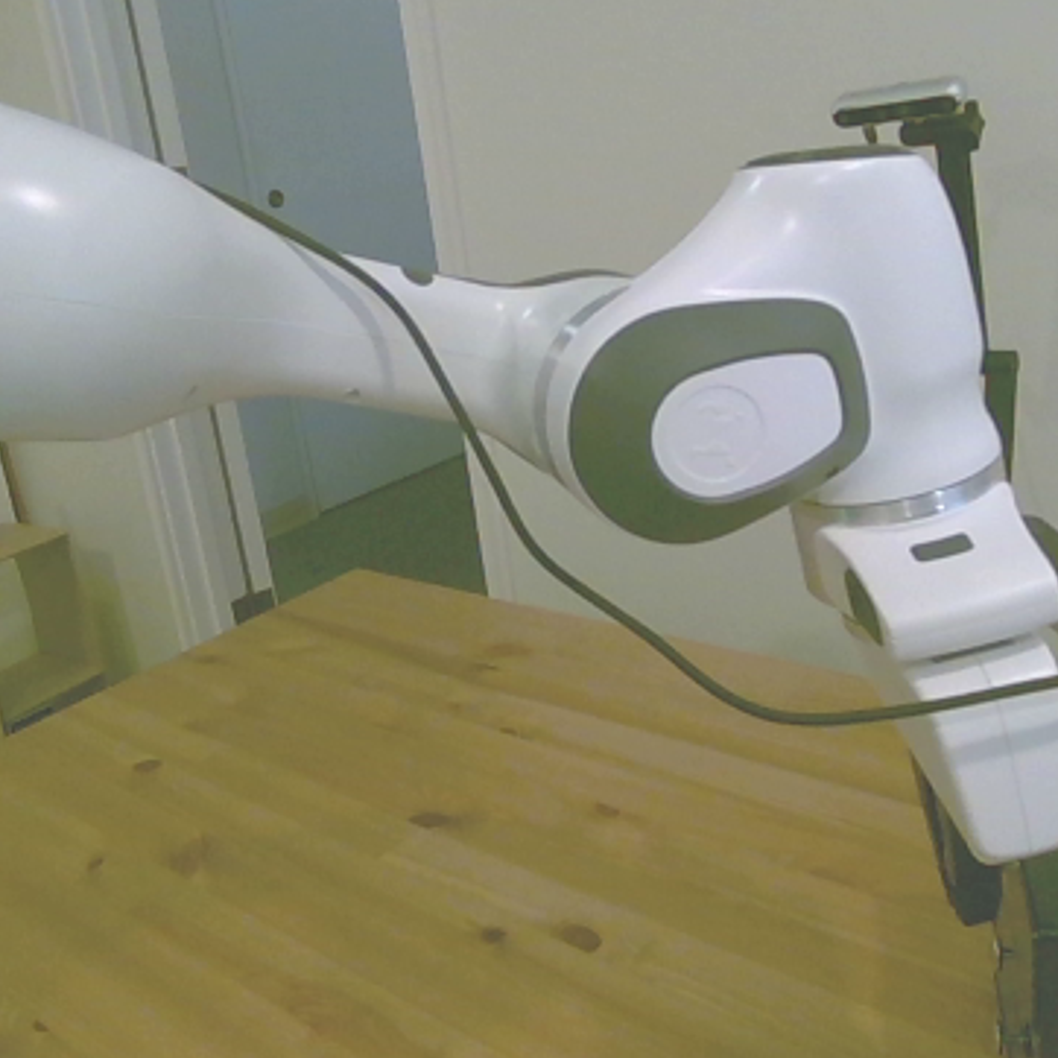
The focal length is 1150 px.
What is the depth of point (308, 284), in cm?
46.5
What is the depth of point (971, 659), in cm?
40.2
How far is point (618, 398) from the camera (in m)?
0.394
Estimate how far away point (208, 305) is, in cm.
39.4
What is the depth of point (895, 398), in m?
0.422
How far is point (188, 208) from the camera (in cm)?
38.4
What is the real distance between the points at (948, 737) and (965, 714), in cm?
1.0
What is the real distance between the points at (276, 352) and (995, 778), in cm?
30.8
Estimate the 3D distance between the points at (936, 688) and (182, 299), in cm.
28.8
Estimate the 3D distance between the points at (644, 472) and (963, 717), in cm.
13.8
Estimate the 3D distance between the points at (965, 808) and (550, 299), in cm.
25.8
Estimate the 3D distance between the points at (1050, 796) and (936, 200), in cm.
21.4
